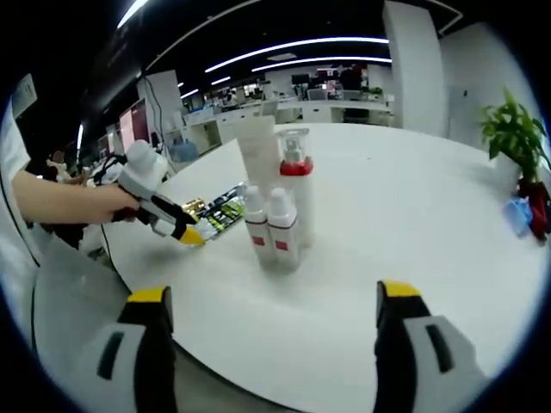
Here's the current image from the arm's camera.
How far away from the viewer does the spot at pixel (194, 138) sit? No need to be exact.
The camera sees the spot at pixel (194, 138) at a depth of 131 inches.
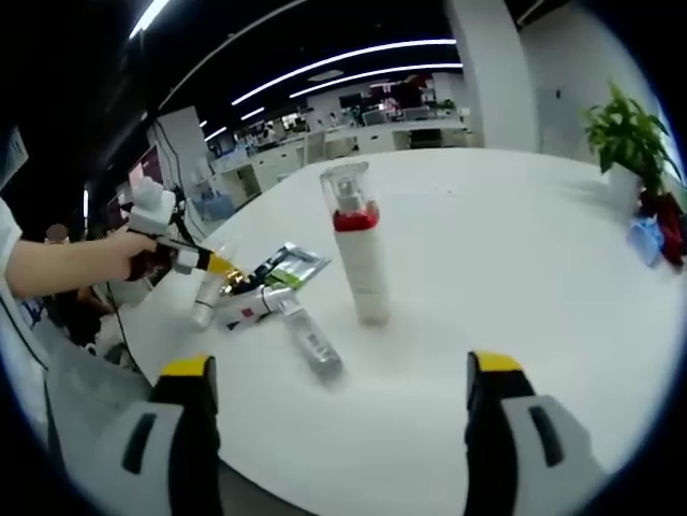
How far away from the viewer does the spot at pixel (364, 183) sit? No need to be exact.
The camera sees the spot at pixel (364, 183) at a depth of 7 inches.
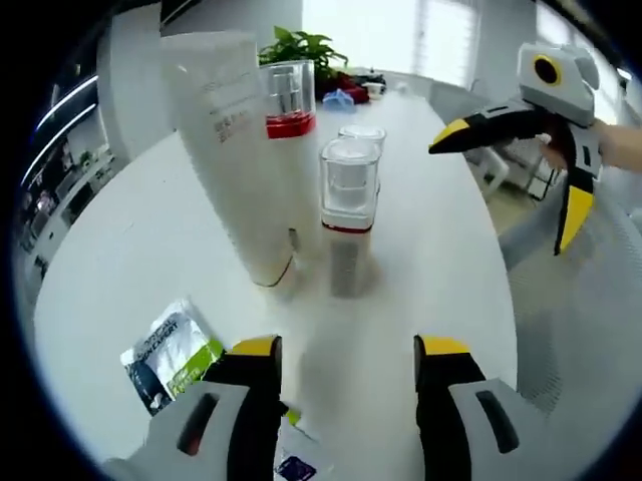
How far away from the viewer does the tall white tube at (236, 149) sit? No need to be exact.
The camera sees the tall white tube at (236, 149) at a depth of 3 inches.
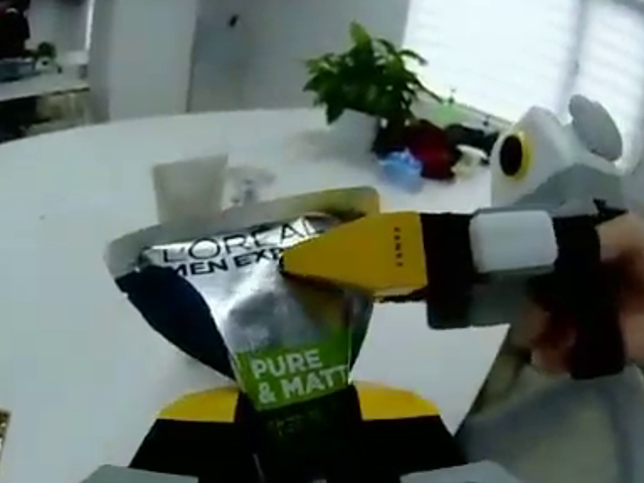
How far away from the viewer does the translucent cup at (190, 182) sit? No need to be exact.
The camera sees the translucent cup at (190, 182) at a depth of 9 inches.
